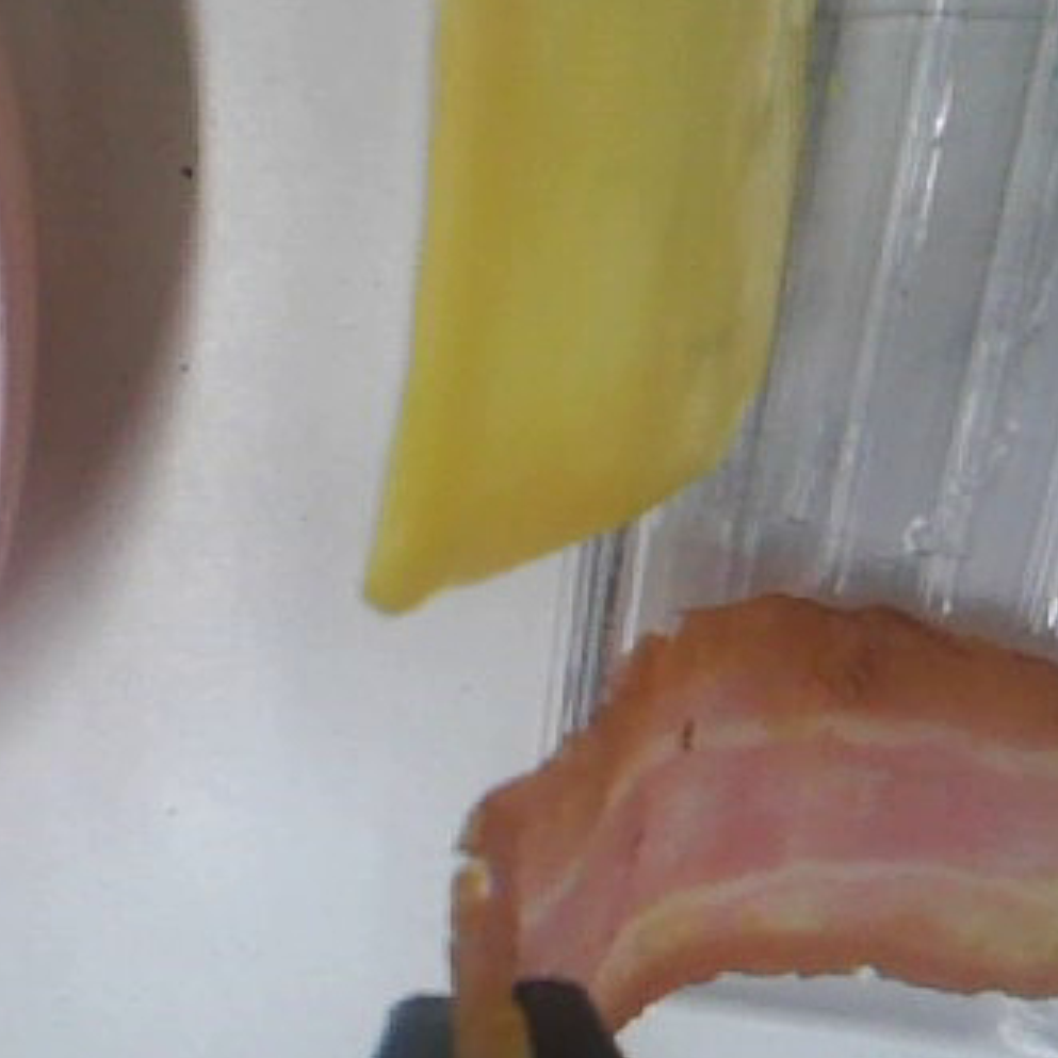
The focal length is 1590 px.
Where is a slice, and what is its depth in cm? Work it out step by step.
Pixel: (803, 791)
Edges: (821, 605), (845, 968)
Apparent size = √((845 - 821)² + (968 - 605)²) = 364 px
Actual size ≈ 4.2 cm
Distance from the camera = focal length × actual size / apparent size = 1590 × 4.2 / 364 = 18.3 cm
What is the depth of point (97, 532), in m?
0.187
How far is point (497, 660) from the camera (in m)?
0.188
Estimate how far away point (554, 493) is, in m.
0.106
